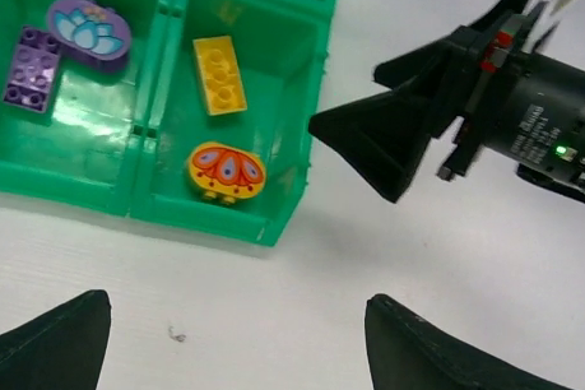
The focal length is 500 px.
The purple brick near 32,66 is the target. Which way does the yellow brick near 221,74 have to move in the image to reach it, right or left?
Left
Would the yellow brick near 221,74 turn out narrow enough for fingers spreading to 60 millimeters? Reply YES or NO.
YES
